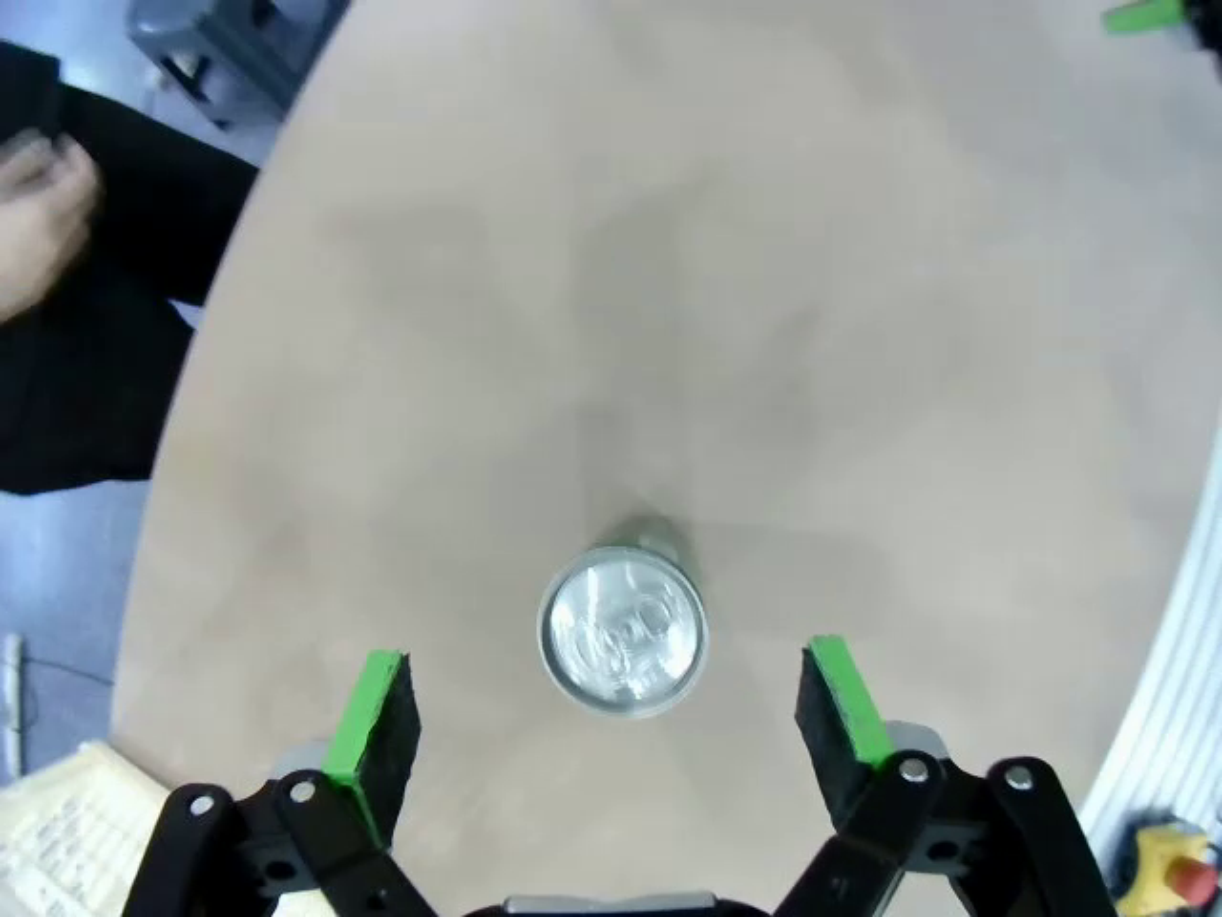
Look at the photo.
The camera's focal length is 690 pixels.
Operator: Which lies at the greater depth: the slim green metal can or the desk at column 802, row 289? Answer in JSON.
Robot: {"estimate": "desk"}
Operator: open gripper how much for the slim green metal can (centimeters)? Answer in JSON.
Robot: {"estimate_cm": 5.2}
